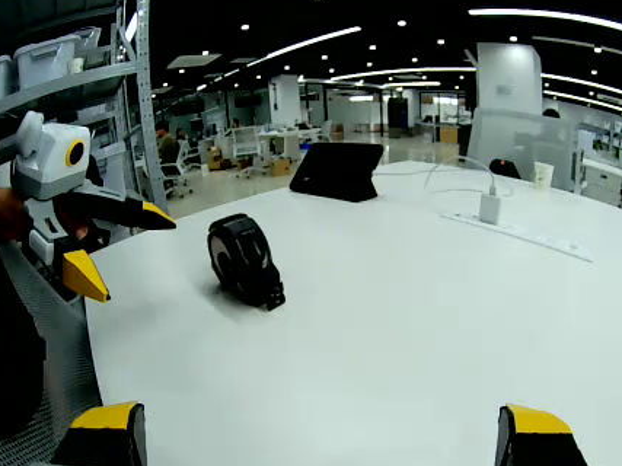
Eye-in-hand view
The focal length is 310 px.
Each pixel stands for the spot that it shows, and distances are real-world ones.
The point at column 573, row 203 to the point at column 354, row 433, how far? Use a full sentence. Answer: The straight-line distance between the point at column 573, row 203 and the point at column 354, row 433 is 0.857 meters.
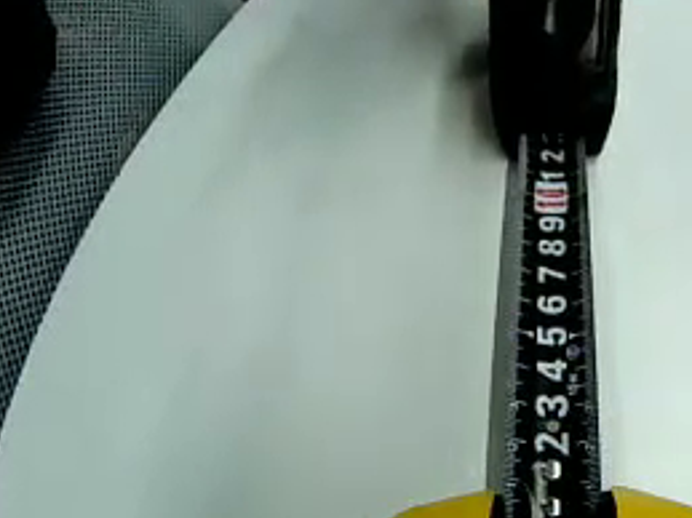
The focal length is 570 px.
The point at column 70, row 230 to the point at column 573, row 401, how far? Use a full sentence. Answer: The straight-line distance between the point at column 70, row 230 and the point at column 573, row 401 is 0.249 meters.
